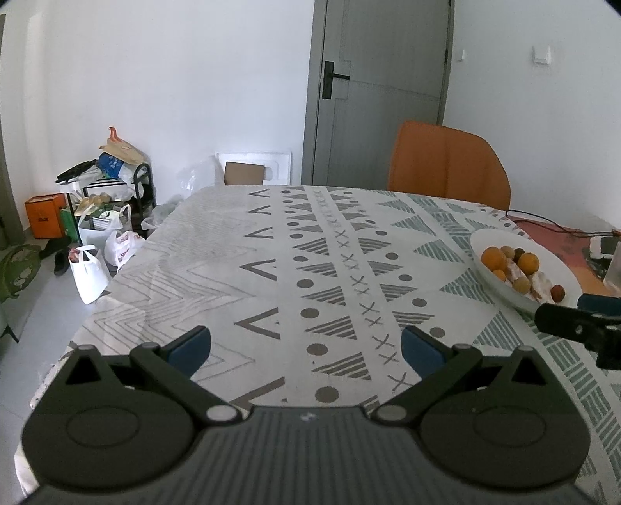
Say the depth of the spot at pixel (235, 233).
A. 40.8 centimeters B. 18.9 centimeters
A

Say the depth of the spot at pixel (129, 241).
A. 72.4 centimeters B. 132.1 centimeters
B

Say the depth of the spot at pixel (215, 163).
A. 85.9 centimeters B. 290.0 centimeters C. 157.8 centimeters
C

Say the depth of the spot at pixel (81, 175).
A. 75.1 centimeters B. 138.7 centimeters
B

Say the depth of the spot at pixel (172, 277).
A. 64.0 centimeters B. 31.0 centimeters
B

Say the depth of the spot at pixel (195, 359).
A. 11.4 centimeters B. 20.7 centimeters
A

